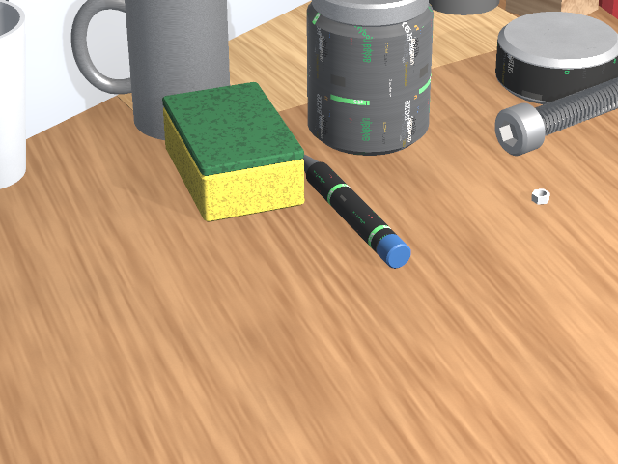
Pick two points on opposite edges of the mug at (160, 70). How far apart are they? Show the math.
Actual span ≈ 9.8 cm
Endpoints: (79, 70), (229, 70)
Apparent span = 229 − 79 = 150 px
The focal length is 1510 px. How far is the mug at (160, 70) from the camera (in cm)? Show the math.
Depth = focal length × actual span / apparent span = 1510 × 9.8 / 150 = 98.7 cm
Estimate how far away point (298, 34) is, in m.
1.120
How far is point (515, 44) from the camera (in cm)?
102.3
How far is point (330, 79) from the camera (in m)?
0.942
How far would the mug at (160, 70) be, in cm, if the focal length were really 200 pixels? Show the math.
Depth = focal length × actual span / apparent span = 200 × 9.8 / 150 = 13.1 cm
